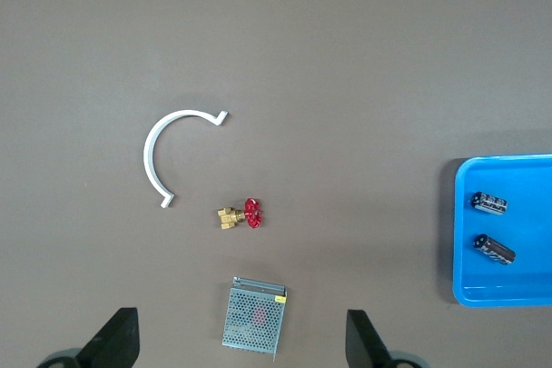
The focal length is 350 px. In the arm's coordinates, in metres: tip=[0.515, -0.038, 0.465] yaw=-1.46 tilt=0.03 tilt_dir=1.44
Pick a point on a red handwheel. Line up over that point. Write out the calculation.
Red handwheel: pixel (252, 210)
Going straight down, the gripper lands at: (266, 208)
Error right in the picture ≈ -0.022 m
Error up in the picture ≈ 0.003 m
Picture right, in the arm's axes = (cos(yaw), sin(yaw)) = (cos(-1.46), sin(-1.46)) = (0.111, -0.994)
Picture up, in the arm's axes = (-sin(yaw), cos(yaw)) = (0.994, 0.111)
Move = error right × picture right + error up × picture up = -0.022 × (0.111, -0.994) + 0.003 × (0.994, 0.111) = (0.001, 0.022) m
Goal = tip + move = (0.515, -0.038) + (0.001, 0.022) = (0.516, -0.016) m
Distance to move = √(0.001² + 0.022²) = 0.022 m
Lined up to begin with (within 0.02 m)? 0.022 ≥ 0.02, so no
